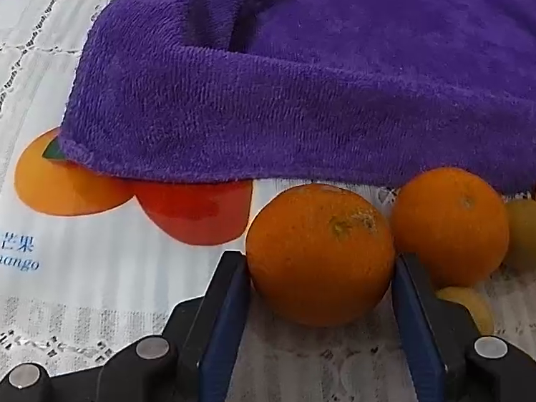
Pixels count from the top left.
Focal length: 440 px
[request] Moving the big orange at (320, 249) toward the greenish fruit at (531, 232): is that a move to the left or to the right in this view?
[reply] right
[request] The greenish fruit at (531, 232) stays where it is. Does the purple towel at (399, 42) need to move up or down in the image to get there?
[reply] down
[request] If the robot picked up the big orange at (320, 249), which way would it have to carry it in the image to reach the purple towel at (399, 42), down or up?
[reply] up
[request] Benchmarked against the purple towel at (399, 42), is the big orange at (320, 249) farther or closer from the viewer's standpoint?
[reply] closer
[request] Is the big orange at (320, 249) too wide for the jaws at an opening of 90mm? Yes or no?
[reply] No.
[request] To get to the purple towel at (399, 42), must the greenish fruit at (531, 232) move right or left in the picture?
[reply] left
